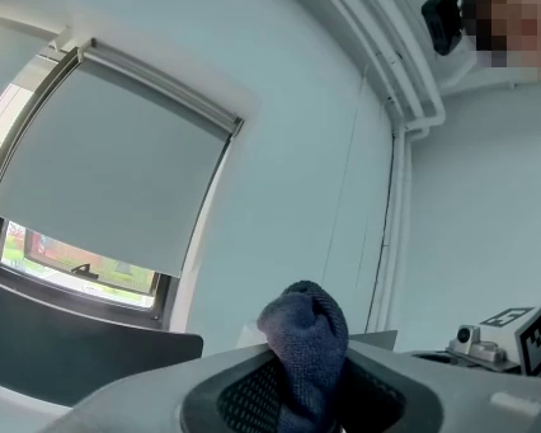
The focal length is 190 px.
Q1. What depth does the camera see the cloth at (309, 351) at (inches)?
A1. 2.8 inches.

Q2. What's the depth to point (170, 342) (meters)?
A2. 0.363 meters.

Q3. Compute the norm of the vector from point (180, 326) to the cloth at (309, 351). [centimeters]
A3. 56.7 centimeters.

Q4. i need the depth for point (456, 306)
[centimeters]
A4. 73.9 centimeters.

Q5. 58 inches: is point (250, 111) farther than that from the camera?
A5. No.

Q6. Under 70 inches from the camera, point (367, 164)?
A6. Yes.

